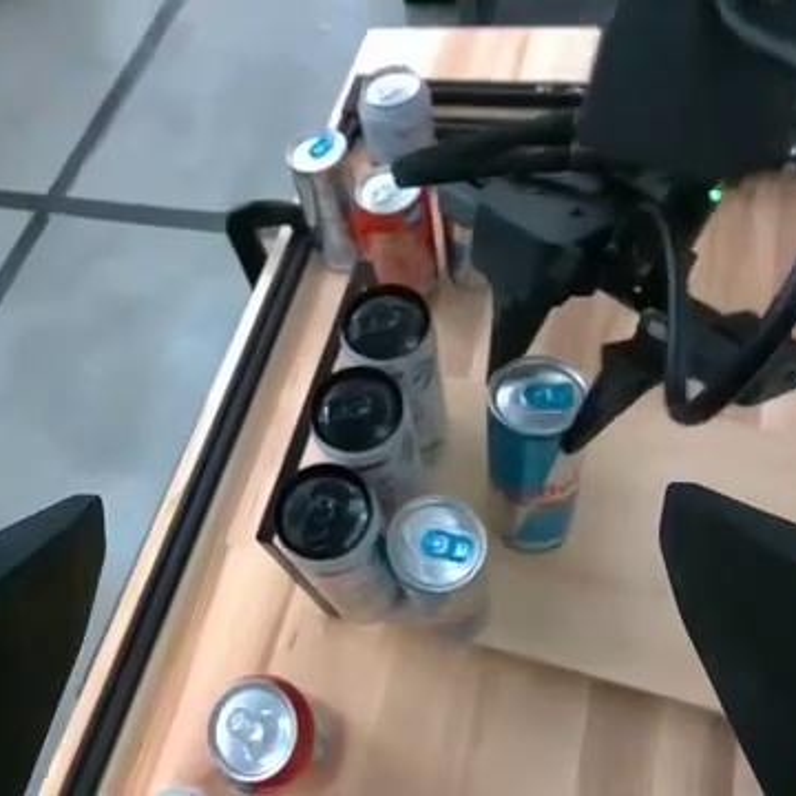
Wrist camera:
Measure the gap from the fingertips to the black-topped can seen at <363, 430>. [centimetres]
Looks like 29.1 cm.

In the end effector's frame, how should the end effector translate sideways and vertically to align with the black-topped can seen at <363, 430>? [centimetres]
It's 2.4 cm right and 9.5 cm down.

